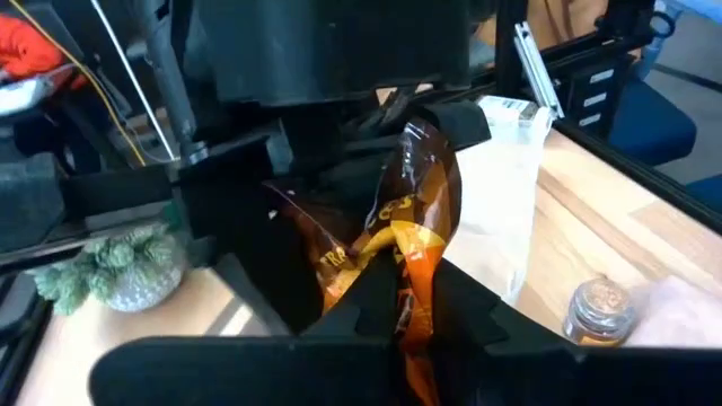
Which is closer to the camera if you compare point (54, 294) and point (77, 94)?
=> point (54, 294)
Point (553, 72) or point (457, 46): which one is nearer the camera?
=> point (457, 46)
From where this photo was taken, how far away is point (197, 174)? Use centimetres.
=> 10.8
